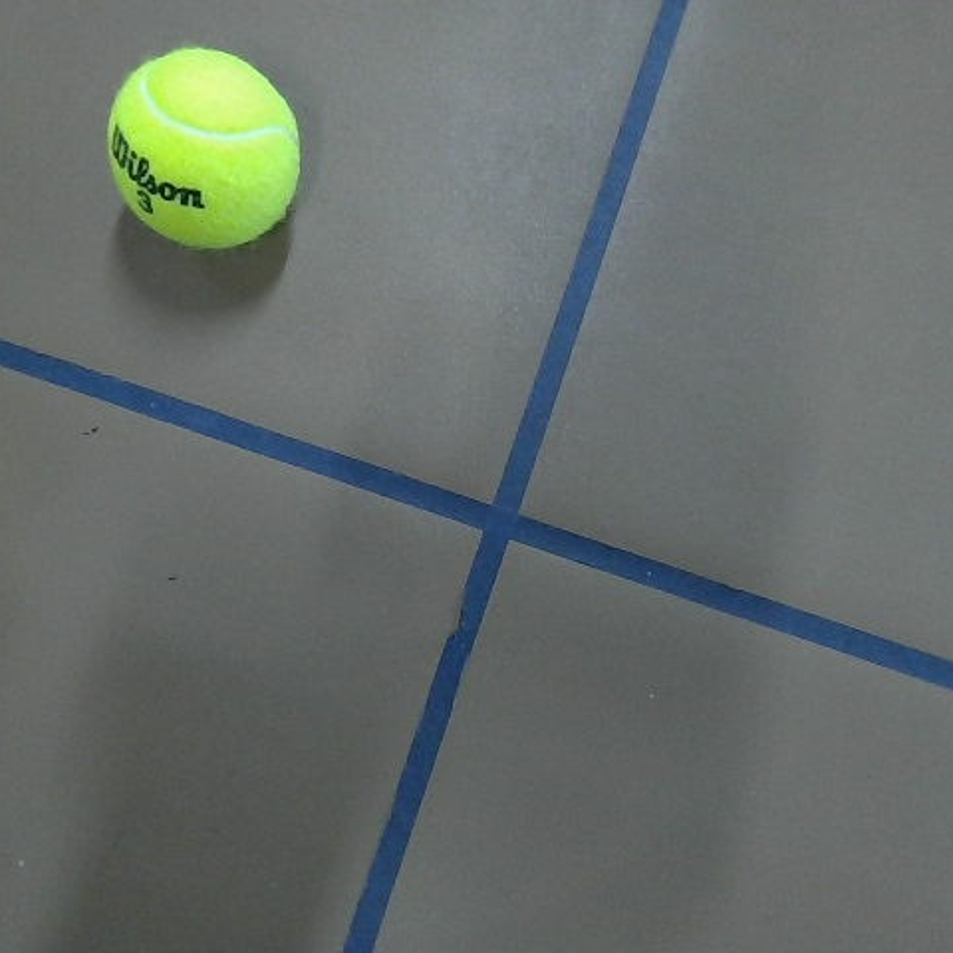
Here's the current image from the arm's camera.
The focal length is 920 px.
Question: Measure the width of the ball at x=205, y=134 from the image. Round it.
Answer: 0.06 m

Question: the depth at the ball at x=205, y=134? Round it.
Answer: 0.30 m

